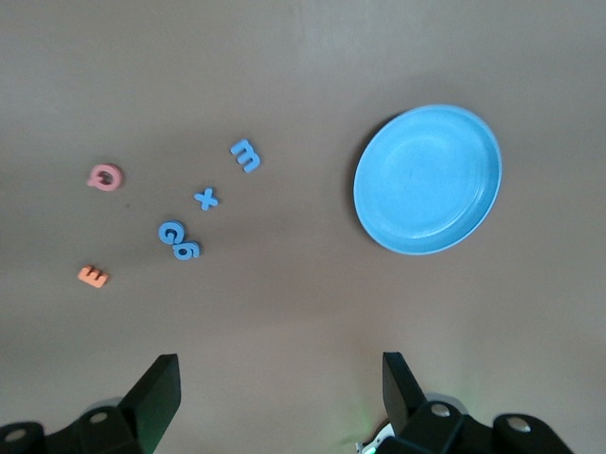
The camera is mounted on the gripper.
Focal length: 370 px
> Going 0.2m along the direction the fingers point: short of the small blue x-shaped letter at column 204, row 198 still? Answer yes or no.
Yes
> For alignment with the small blue x-shaped letter at column 204, row 198, how should the TCP move across and up or down in its own frame, in metres?
Left: 0.11m, then up: 0.06m
> What is the vertical displacement of the blue plate at column 428, row 174 from the gripper axis in the tool frame, in metres?
Up: 0.09m
> hmm, the blue plate at column 428, row 174... left of my hand or right?
Right
> What distance is the blue plate at column 428, row 174 from the camera at, in metres?
0.49m
